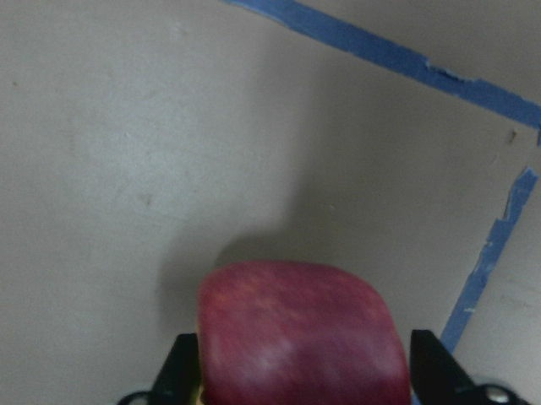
Is distance camera to the spot at pixel [282, 323] smaller than 24 cm?
(A) No
(B) Yes
(B)

Report the depth value at the spot at pixel [74, 214].
(A) 31.4 cm
(B) 4.0 cm
(C) 8.0 cm
(D) 15.8 cm
(D)

need distance the spot at pixel [388, 86] to the spot at pixel [129, 71]
(A) 10.1 cm
(B) 17.4 cm
(A)

Estimate the distance between the camera and the spot at pixel [388, 86].
(A) 10.2 cm
(B) 24.6 cm
(C) 38.4 cm
(D) 15.8 cm
(D)

What's the depth to the spot at pixel [352, 71]?
(A) 7.3 cm
(B) 33.1 cm
(C) 3.4 cm
(D) 15.5 cm
(D)

What's the range from the camera to the spot at pixel [211, 83]?
(A) 27.1 cm
(B) 15.1 cm
(C) 87.6 cm
(D) 48.8 cm
(B)

Could you estimate how far the spot at pixel [241, 22] is from the camera?
(A) 14.7 cm
(B) 9.8 cm
(A)

I'm checking: the spot at pixel [129, 71] further than 30 cm from the camera?
(A) No
(B) Yes
(A)

